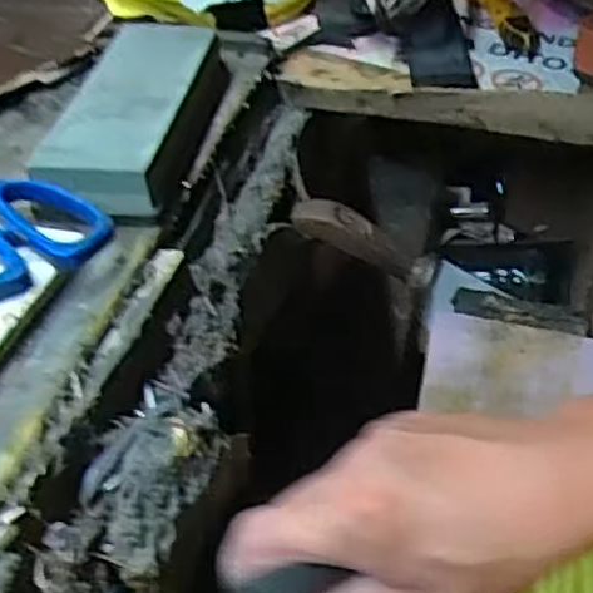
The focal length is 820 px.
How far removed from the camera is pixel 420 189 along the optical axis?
744 millimetres

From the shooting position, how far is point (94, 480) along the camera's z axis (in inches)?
13.51

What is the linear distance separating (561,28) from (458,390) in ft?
1.061

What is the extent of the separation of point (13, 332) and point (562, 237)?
1.864 feet

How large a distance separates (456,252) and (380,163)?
0.117 meters

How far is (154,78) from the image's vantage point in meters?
0.496

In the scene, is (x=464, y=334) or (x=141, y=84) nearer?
(x=141, y=84)

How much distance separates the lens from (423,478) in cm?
27.8

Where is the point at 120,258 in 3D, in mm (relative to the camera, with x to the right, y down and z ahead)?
(-84, -17, 416)

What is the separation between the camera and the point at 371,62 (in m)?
0.632

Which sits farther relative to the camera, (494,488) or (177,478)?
(177,478)

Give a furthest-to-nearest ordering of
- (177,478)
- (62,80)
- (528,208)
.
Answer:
(528,208) > (62,80) > (177,478)

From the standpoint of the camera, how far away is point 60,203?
1.405ft

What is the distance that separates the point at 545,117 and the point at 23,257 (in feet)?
1.169

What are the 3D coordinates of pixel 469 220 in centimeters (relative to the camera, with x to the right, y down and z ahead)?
(17.1, -7.4, 80.3)

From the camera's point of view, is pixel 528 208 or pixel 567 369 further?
pixel 528 208

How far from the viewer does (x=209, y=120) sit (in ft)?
1.718

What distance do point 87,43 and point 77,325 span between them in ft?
0.871

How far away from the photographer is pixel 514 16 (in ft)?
2.166

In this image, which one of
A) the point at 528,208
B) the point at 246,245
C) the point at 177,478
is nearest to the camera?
the point at 177,478

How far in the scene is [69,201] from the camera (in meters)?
0.422

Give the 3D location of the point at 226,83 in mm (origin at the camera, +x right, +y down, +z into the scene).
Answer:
(-44, -140, 576)

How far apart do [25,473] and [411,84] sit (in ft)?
1.272
